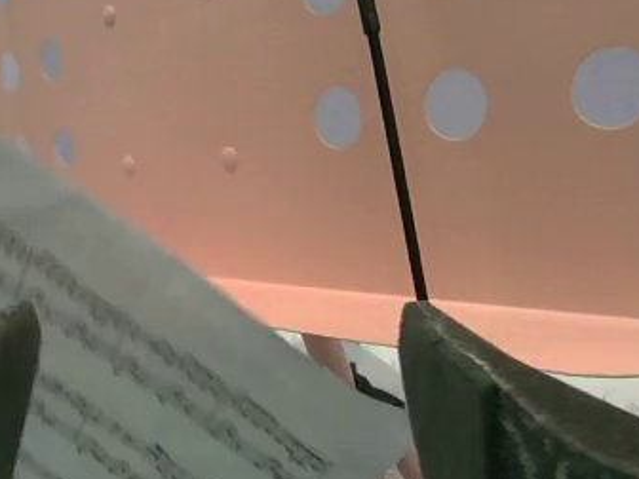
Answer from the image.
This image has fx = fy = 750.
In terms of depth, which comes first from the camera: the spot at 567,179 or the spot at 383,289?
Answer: the spot at 567,179
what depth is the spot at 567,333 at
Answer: 195 millimetres
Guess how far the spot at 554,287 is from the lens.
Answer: 204 millimetres
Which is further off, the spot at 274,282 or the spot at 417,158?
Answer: the spot at 274,282
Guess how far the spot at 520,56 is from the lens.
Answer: 198 millimetres
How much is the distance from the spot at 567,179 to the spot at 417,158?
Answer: 44 millimetres
